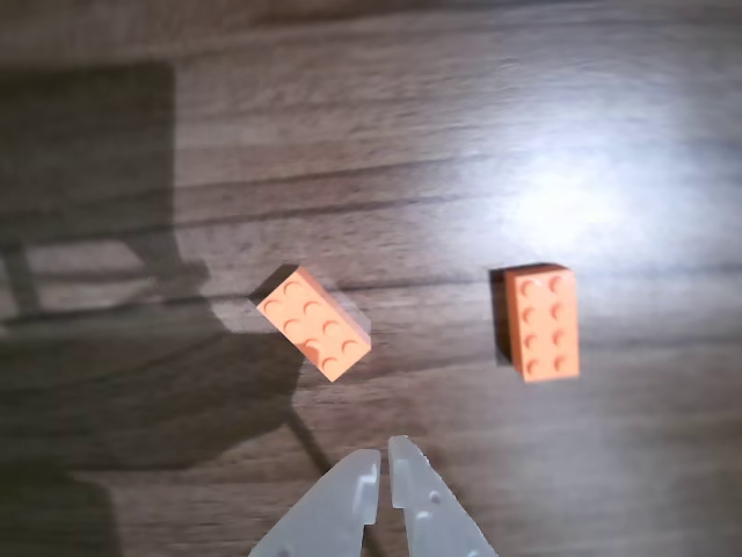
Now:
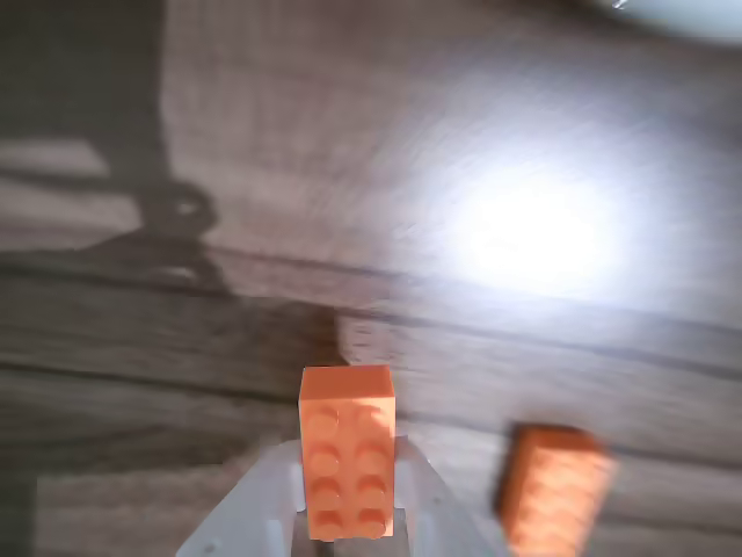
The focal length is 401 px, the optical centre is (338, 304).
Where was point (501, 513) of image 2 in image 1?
[509, 354]
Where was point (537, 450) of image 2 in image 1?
[518, 281]
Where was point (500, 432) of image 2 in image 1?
[484, 280]
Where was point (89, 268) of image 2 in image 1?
[140, 222]
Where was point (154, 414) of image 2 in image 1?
[210, 329]
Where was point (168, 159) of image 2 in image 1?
[175, 125]
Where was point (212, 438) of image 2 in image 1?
[257, 339]
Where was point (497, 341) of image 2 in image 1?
[457, 202]
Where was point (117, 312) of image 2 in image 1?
[166, 252]
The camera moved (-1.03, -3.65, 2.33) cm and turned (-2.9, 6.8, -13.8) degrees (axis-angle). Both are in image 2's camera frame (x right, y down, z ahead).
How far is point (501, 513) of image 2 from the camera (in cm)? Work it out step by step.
Same point in image 1: (509, 354)
Lens distortion: small
With the camera's turn undone = (509, 354) rotated by (2.9, -6.8, 13.8) degrees = (441, 364)
Disparity in y = 364 − 513 = -149 px
Pixels from centre = 364 − 304 = 60 px
Depth = (focal length × move down − pixels from centre × move ahead) ÷ disparity = (401 × (-3.65) − 60 × 2.33) ÷ (-149) = (-1463.65 − 139.8) ÷ (-149) = -1603.45 ÷ (-149) = 10.8 cm
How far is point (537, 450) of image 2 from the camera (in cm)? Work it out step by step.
Same point in image 1: (518, 281)
Lens distortion: small
With the camera's turn undone = (518, 281) rotated by (2.9, -6.8, 13.8) degrees = (467, 298)
Disparity in y = 298 − 450 = -152 px
Pixels from centre = 298 − 304 = -6 px
Depth = (focal length × move down − pixels from centre × move ahead) ÷ disparity = (401 × (-3.65) − (-6) × 2.33) ÷ (-152) = (-1463.65 − (-13.98)) ÷ (-152) = -1449.67 ÷ (-152) = 9.5 cm
